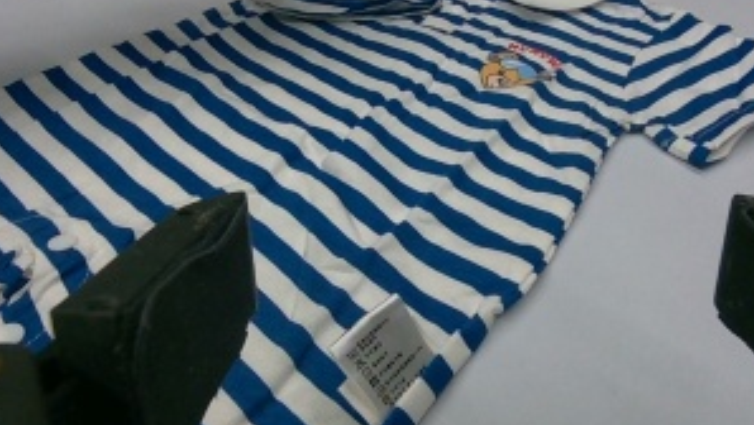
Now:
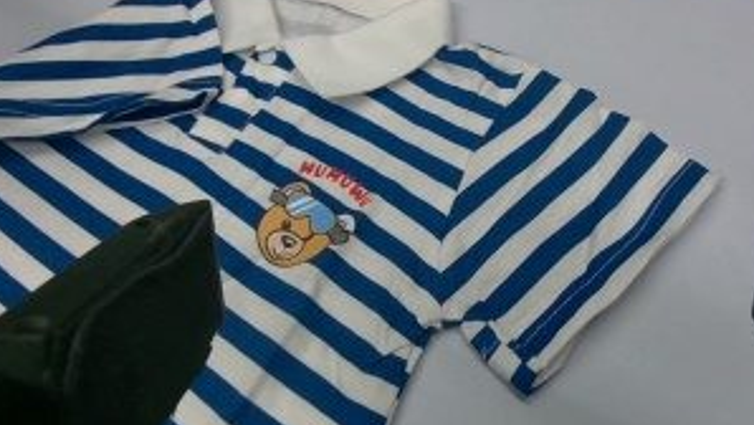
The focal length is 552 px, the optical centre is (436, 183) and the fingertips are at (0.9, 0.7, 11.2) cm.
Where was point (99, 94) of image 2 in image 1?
out of view
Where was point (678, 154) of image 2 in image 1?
out of view
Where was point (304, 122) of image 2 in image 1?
[507, 27]
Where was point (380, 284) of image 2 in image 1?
[581, 101]
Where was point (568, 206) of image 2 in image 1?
[718, 80]
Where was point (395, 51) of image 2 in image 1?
out of view
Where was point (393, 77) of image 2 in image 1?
[575, 6]
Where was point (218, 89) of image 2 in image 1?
[440, 4]
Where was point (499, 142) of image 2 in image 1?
[660, 47]
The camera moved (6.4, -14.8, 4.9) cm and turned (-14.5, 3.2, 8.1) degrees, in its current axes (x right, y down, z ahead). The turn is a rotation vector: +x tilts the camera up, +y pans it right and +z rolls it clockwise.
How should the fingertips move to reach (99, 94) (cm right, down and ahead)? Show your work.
Same point in image 1: out of view, so can't triangulate
Depth ≈ 25.4 cm
Right of the camera = (x - centre x) · depth / focal length = (99 - 436) · 25.4 / 552 = -15.5 cm
Down from the camera = (y - centre y) · depth / focal length = (94 - 183) · 25.4 / 552 = -4.1 cm
Offset = (right, down, depth) - fingertips = (-15.5, -4.1, 25.4) - (0.9, 0.7, 11.2) = (-16.4, -4.8, 14.2) cm
Is that point where the fingertips would close? no
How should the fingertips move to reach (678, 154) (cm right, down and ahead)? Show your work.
Same point in image 1: out of view, so can't triangulate
Depth ≈ 22.0 cm
Right of the camera = (x - centre x) · depth / focal length = (678 - 436) · 22.0 / 552 = 9.6 cm
Down from the camera = (y - centre y) · depth / focal length = (154 - 183) · 22.0 / 552 = -1.2 cm
Offset = (right, down, depth) - fingertips = (9.6, -1.2, 22.0) - (0.9, 0.7, 11.2) = (8.7, -1.9, 10.8) cm
Is that point where the fingertips would close? no
